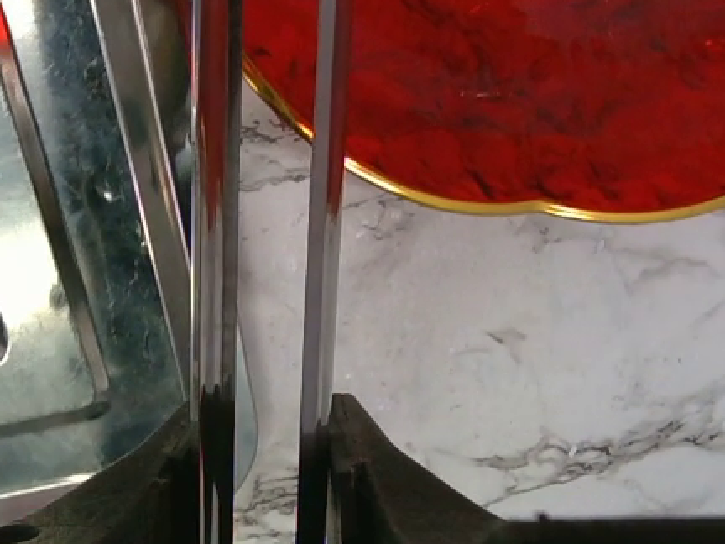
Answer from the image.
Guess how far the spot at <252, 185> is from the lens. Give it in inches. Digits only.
7.1
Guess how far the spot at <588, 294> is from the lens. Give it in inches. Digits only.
8.8
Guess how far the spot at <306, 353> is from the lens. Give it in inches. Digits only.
8.2
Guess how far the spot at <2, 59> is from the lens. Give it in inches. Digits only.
6.0
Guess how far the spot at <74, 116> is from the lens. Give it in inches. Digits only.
6.3
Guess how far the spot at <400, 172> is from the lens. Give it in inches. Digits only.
6.0
